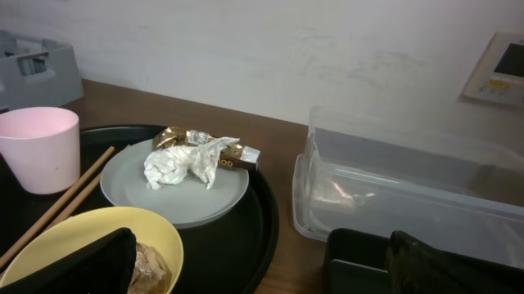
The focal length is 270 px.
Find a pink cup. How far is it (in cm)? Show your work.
Pixel: (38, 129)
Endpoints: (40, 107), (40, 193)
Size in pixels = 193 - 107 = 86 px
Real size ~ 10.1 cm
Depth = focal length * real size / size in pixels = 270 * 10.1 / 86 = 31.7 cm
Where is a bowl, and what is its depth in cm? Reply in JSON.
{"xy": [84, 228], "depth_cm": 23.5}
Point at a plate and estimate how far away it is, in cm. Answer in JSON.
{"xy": [191, 205], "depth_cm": 33.1}
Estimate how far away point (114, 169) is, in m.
0.35
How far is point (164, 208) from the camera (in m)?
0.32
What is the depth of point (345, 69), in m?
0.55
